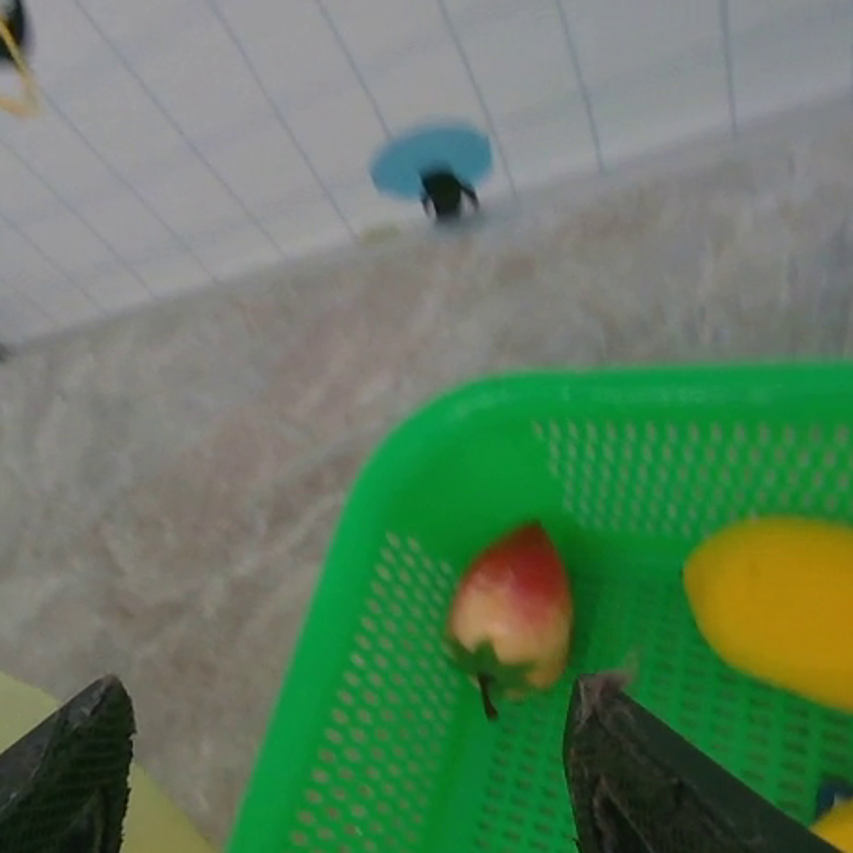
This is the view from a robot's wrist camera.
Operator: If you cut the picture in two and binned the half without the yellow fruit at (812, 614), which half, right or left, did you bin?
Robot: Left.
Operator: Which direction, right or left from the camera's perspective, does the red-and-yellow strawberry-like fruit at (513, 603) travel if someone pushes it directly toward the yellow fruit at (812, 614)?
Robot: Right.
